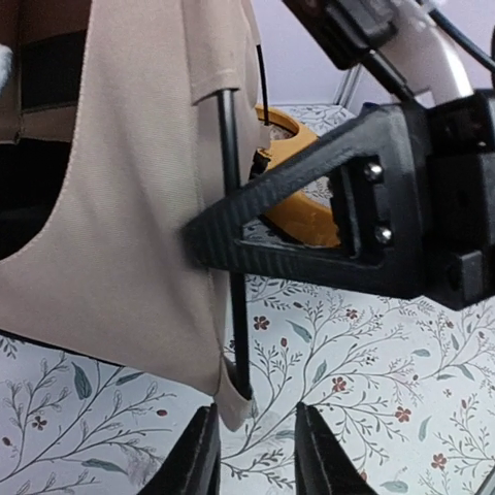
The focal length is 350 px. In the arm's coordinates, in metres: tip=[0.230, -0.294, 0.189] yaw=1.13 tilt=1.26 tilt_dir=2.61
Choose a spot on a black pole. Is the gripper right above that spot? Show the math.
Black pole: pixel (224, 97)
Spot straight below the gripper: (193, 483)
Error right in the image ≈ -0.026 m, ignoring height (the point only appears right of the landing spot because of the viewpoint)
Error up in the image ≈ 0.084 m
Image right, in the arm's axes = (cos(yaw), sin(yaw)) = (cos(1.13), sin(1.13)) = (0.427, 0.904)
Image up, in the arm's axes = (-sin(yaw), cos(yaw)) = (-0.904, 0.427)
Move = error right × image right + error up × image up = -0.026 × (0.427, 0.904) + 0.084 × (-0.904, 0.427) = (-0.087, 0.012) m
New position = tip + move = (0.230, -0.294) + (-0.087, 0.012) = (0.143, -0.282) m
Distance to move = √((-0.087)² + 0.012²) = 0.088 m
Lined up (within 0.02 m)? 0.088 ≥ 0.02, so no
